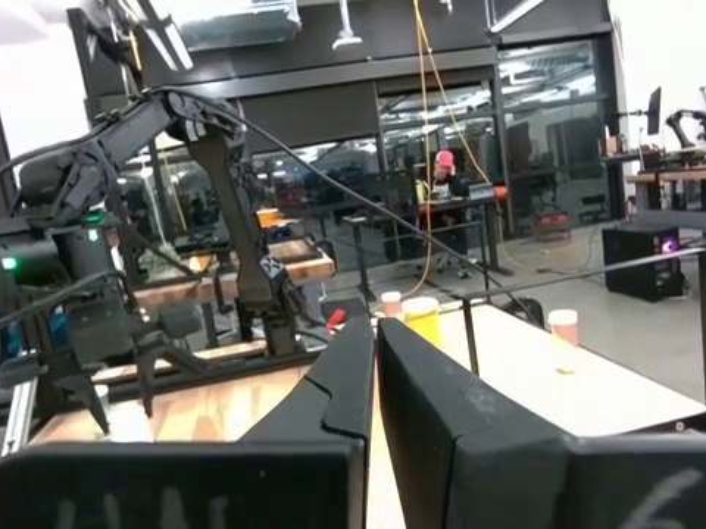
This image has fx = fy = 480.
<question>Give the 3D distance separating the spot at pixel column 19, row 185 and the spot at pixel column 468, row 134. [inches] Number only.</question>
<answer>187.4</answer>
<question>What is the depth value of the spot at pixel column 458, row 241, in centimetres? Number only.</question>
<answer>403.2</answer>
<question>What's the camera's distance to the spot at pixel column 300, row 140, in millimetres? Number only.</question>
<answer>4701</answer>
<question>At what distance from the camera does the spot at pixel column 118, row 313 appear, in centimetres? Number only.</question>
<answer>44.3</answer>
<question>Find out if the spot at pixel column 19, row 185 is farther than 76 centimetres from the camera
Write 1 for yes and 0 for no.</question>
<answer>0</answer>
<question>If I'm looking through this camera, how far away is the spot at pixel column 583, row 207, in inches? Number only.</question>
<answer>192.8</answer>
